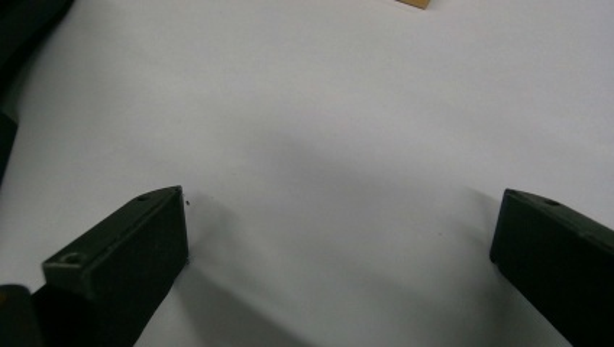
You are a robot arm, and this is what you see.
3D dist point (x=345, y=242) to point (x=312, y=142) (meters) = 0.038
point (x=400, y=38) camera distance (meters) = 0.142
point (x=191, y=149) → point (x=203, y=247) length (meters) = 0.046
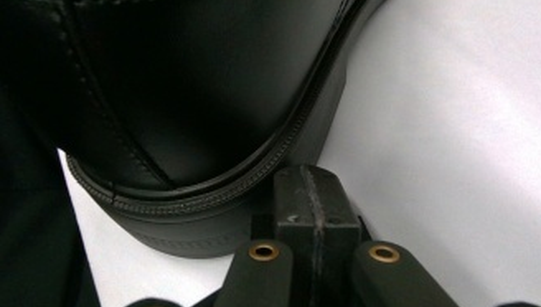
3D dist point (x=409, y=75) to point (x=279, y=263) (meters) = 0.116
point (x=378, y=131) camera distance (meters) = 0.140
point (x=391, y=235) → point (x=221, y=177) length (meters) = 0.060
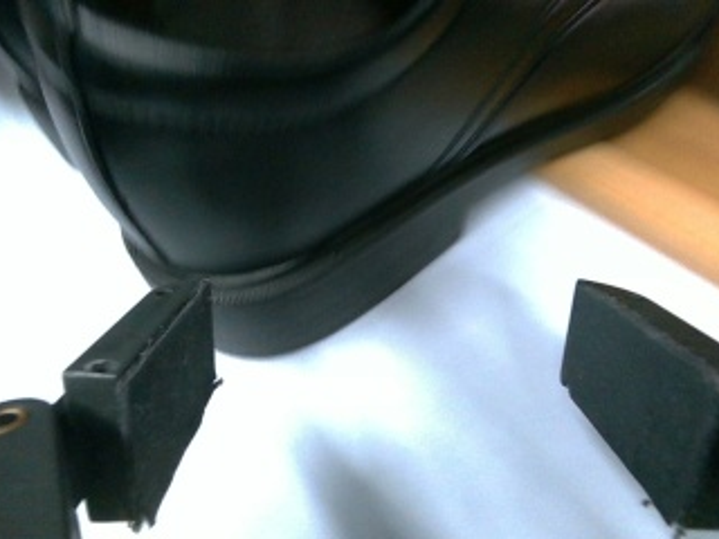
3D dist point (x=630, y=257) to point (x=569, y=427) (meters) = 0.060
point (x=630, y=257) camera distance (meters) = 0.156
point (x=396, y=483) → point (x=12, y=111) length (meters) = 0.244
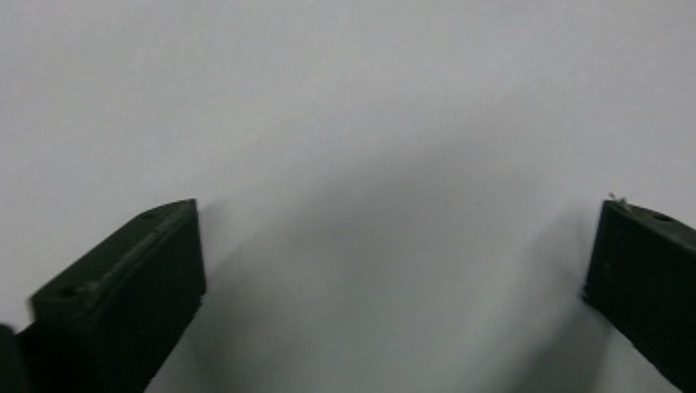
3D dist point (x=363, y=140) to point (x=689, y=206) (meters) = 0.092
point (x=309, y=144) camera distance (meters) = 0.124
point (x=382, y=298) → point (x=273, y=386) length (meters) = 0.033
